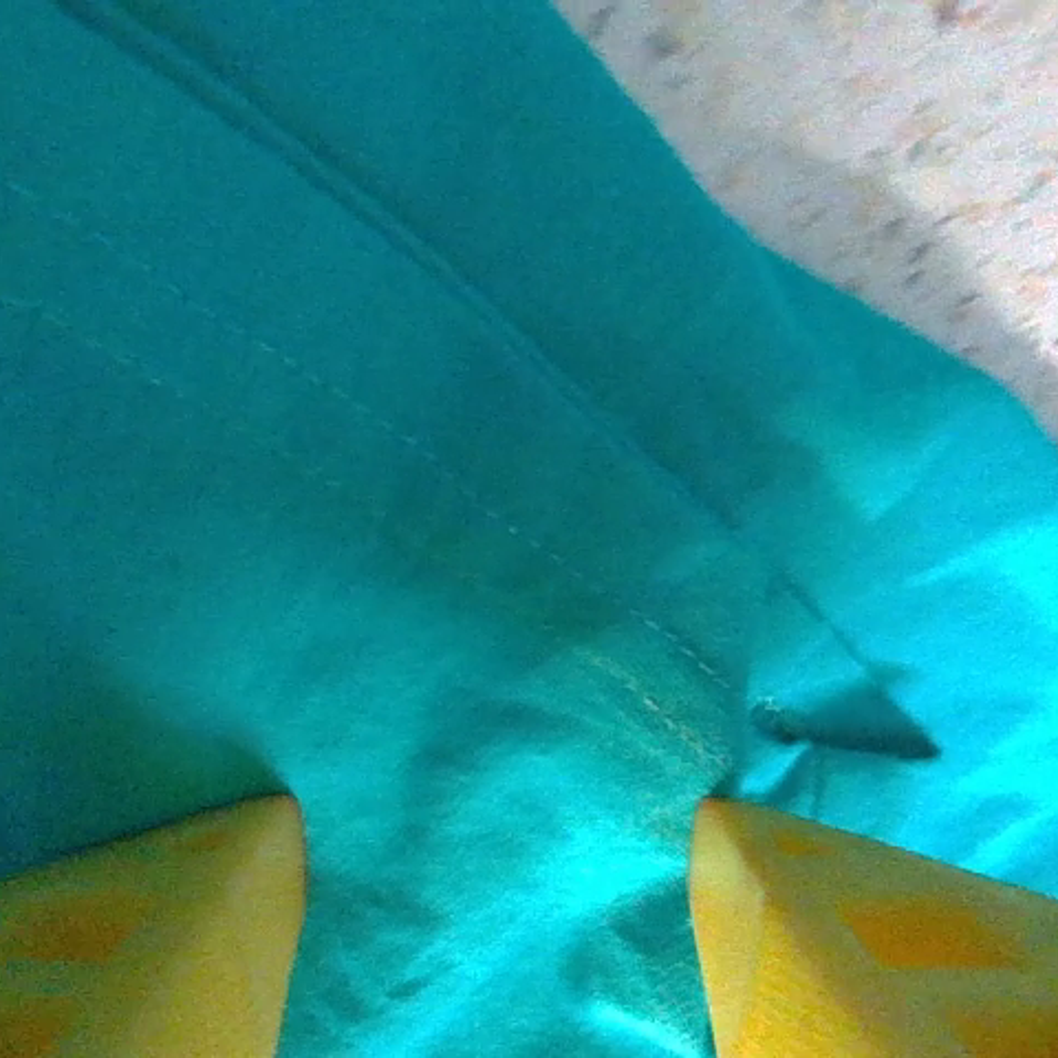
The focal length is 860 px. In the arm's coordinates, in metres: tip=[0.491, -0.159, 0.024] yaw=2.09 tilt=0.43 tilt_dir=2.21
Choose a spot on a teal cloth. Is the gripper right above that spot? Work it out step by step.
Teal cloth: at (298, 406)
Going straight down, the gripper lands at: (472, 806)
Gap right in the picture ≈ -0.015 m
Gap up in the picture ≈ 0.049 m
Picture right, in the arm's axes = (cos(yaw), sin(yaw)) = (cos(2.09), sin(2.09)) = (-0.496, 0.868)
Picture up, in the arm's axes = (-sin(yaw), cos(yaw)) = (-0.868, -0.496)
Move = gap right × picture right + gap up × picture up = -0.015 × (-0.496, 0.868) + 0.049 × (-0.868, -0.496) = (-0.035, -0.037) m
New position = tip + move = (0.491, -0.159) + (-0.035, -0.037) = (0.456, -0.196) m
Distance to move = √((-0.035)² + (-0.037)²) = 0.051 m
Lined up (within 0.02 m)? 0.051 ≥ 0.02, so no
